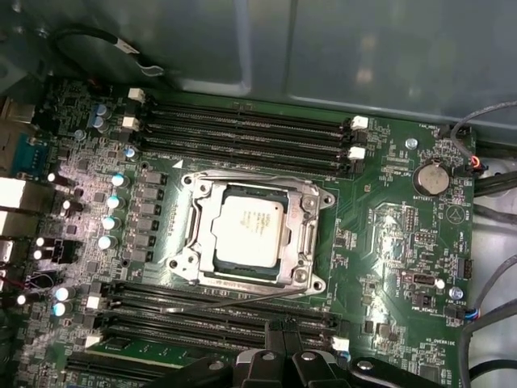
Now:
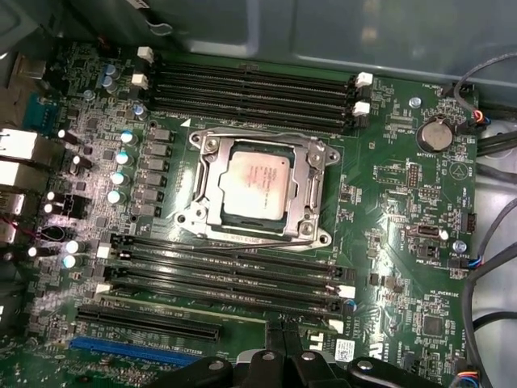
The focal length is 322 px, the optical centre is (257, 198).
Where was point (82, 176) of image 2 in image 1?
[73, 219]
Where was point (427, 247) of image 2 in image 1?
[423, 295]
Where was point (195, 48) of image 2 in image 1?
[188, 87]
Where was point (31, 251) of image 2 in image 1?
[20, 299]
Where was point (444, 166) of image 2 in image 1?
[441, 210]
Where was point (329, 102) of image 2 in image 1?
[324, 144]
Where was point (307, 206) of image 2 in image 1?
[301, 252]
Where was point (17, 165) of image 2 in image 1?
[5, 213]
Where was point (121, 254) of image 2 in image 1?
[112, 302]
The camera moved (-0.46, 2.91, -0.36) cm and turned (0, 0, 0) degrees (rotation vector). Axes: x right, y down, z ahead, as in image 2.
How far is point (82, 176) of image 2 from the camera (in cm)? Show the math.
Same point in image 1: (73, 219)
Lens distortion: small
With the camera's turn undone = (73, 219) rotated by (0, 0, 0) degrees = (73, 219)
Parallax in y = 219 - 176 = 43 px
Pixels from centre = 219 - 198 = 21 px
Depth = (focal length * move down - pixels from centre * move ahead) / parallax = (322 * 2.91 - 21 * (-0.36)) / 43 = (937.02 - (-7.56)) / 43 = 944.58 / 43 = 22.0 cm
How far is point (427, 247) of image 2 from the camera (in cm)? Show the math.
Same point in image 1: (423, 295)
Lens distortion: small
With the camera's turn undone = (423, 295) rotated by (0, 0, 0) degrees = (423, 295)
Parallax in y = 295 - 247 = 48 px
Pixels from centre = 295 - 198 = 97 px
Depth = (focal length * move down - pixels from centre * move ahead) / parallax = (322 * 2.91 - 97 * (-0.36)) / 48 = (937.02 - (-34.92)) / 48 = 971.94 / 48 = 20.2 cm
